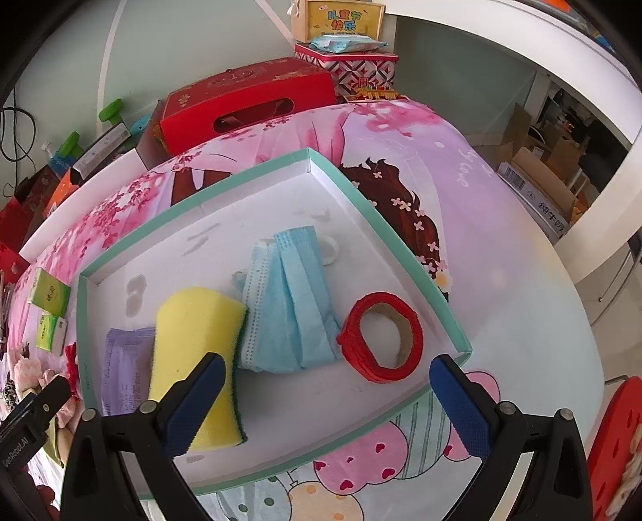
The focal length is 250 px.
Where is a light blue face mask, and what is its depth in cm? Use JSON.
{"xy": [291, 332], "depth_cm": 14.5}
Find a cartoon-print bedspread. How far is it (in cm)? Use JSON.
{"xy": [504, 283], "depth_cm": 17.9}
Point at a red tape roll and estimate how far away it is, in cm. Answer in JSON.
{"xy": [355, 350], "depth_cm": 14.1}
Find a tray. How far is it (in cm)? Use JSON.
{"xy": [299, 417], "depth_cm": 14.5}
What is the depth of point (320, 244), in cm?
20.2
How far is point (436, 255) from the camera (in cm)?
19.1
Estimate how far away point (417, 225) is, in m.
0.21
